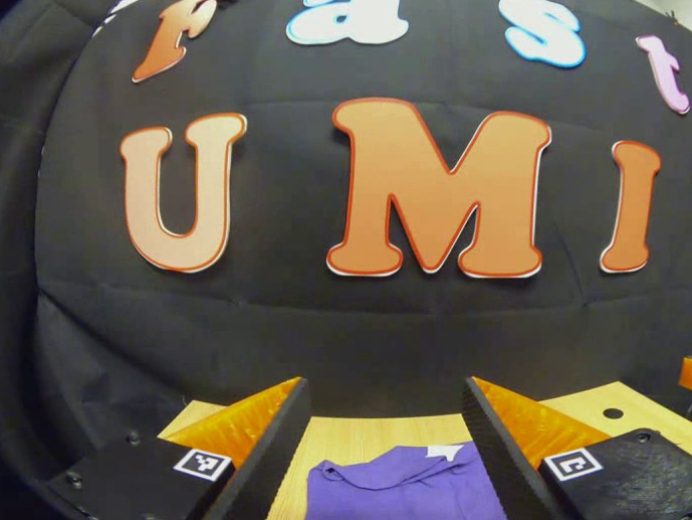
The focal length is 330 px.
Prompt: Work out how far point column 403, row 264 is from the camera's viewpoint. In cm, please.
Response: 51.0 cm from the camera.

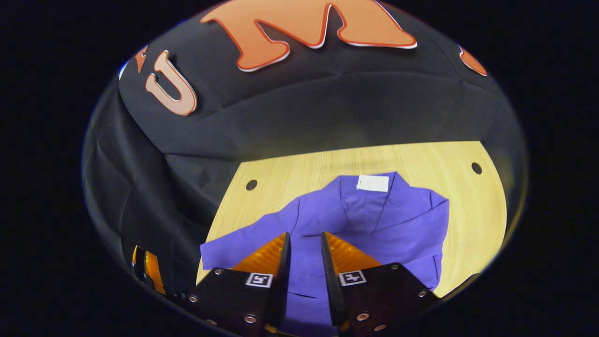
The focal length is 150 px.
Prompt: Work out how far point column 329, row 124 is from the camera's viewpoint. In cm, please.
Response: 39.5 cm from the camera.

